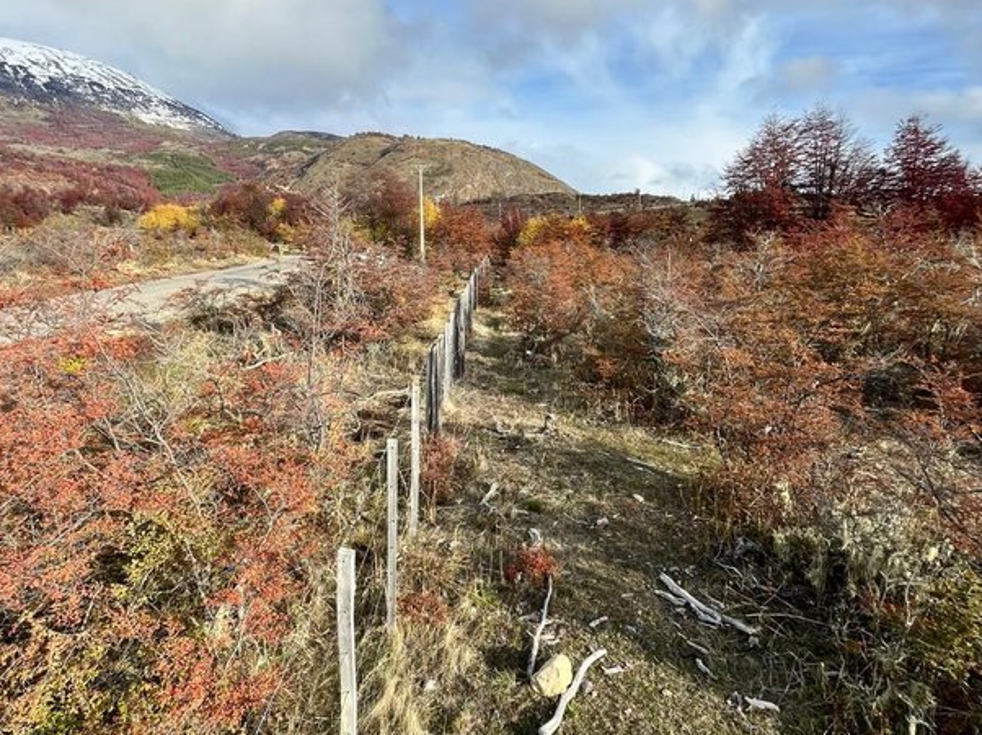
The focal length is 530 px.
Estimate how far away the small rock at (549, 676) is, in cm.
361.5
